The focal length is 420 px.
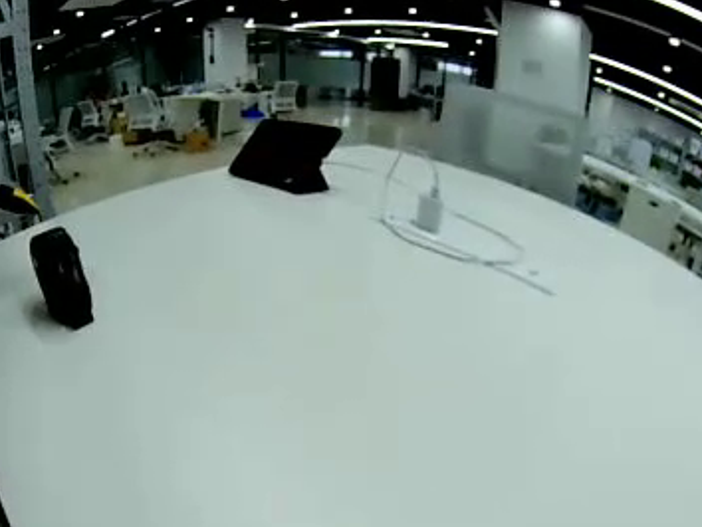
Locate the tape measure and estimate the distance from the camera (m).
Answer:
(62, 278), 0.339 m

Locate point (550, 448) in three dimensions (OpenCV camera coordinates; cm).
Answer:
(14.9, 12.1, 25.7)

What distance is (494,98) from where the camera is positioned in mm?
1181

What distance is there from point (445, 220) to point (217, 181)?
16.59 inches

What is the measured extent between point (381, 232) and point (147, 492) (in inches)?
16.83

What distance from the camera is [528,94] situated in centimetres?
428.5

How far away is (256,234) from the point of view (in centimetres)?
52.0

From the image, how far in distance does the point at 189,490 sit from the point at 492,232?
0.543 m

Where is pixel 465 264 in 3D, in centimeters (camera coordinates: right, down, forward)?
(13.8, -0.3, 50.0)

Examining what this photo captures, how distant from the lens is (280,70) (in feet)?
18.558

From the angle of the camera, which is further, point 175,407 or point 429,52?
point 429,52

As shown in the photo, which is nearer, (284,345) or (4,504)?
(4,504)

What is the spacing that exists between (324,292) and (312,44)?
619.4 centimetres

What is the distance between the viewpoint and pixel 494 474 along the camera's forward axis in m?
0.234

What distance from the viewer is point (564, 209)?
0.826 metres

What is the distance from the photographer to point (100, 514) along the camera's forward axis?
17.3 cm

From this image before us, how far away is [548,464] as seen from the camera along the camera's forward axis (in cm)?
24.5

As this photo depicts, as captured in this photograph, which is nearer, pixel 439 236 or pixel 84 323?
pixel 84 323
